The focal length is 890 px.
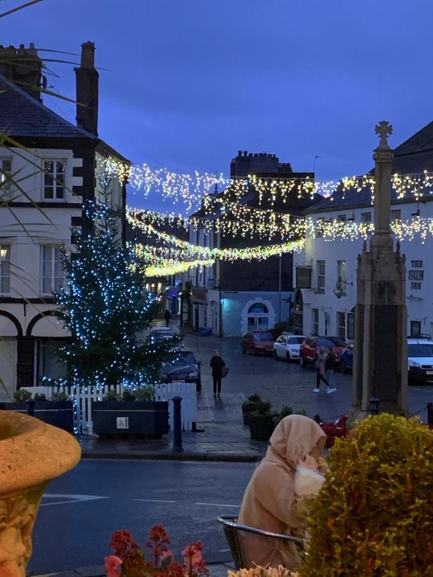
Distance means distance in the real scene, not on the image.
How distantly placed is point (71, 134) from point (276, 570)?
23547mm

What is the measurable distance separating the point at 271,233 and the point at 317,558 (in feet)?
169

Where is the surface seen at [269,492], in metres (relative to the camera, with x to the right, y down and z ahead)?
(0.34, 1.30, 5.69)

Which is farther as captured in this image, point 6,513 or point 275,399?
point 275,399

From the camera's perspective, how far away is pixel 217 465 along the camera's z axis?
16.1 meters

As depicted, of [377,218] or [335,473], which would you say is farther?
[377,218]

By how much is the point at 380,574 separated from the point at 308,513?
450 mm

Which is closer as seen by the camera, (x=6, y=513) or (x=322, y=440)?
(x=6, y=513)

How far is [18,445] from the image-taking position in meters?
2.87

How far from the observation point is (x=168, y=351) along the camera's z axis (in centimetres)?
2173

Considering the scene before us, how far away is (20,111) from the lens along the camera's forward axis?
27109 millimetres

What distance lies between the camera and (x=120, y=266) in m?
21.2

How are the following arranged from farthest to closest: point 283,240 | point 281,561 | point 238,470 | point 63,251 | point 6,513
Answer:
point 283,240 > point 63,251 > point 238,470 > point 281,561 > point 6,513

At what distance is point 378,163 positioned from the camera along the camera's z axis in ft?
58.2

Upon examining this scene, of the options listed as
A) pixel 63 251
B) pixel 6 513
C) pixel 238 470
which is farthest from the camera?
pixel 63 251

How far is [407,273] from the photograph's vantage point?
4072cm

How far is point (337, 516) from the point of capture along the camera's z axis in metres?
3.06

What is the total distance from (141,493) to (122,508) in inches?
46.6

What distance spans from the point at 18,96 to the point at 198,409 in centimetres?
1145

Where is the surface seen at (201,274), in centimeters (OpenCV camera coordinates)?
(-125, -112, 7262)

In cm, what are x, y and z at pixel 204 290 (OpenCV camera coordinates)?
(-89, 12, 6862)

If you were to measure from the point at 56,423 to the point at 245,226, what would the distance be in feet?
132

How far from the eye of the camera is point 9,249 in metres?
25.7
